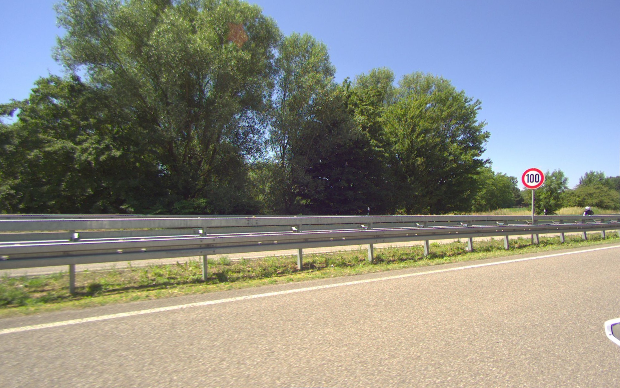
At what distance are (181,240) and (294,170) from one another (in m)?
21.1

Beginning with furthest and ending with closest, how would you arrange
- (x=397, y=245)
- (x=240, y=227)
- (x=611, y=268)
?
(x=397, y=245)
(x=611, y=268)
(x=240, y=227)

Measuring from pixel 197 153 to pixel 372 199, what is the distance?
49.4 ft

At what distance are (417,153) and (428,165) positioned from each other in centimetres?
279

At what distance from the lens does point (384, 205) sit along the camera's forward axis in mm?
31686

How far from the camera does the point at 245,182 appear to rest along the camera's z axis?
1023 inches

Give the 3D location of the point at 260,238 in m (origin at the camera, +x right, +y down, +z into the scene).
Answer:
(-1.01, 0.79, 6.22)

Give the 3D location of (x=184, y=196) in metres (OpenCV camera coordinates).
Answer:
(-9.54, 0.01, 23.65)

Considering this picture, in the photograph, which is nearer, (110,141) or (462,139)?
(110,141)

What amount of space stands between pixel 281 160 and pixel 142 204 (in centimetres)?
1078

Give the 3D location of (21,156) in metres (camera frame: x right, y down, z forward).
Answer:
(-18.37, -2.41, 20.06)

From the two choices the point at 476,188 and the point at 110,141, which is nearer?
the point at 110,141

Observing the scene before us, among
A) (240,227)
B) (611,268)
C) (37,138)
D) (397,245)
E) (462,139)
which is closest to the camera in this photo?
(240,227)

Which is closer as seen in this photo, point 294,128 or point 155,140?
point 155,140

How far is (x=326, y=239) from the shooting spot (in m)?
6.94

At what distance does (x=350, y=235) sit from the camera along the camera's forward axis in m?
7.19

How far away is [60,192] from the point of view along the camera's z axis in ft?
57.9

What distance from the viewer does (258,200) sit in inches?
866

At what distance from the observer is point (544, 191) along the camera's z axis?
42330mm

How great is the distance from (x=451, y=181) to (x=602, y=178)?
52012mm

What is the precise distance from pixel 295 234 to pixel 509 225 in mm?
8161

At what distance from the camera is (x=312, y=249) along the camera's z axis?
8.08 meters

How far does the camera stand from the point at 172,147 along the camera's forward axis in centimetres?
2424
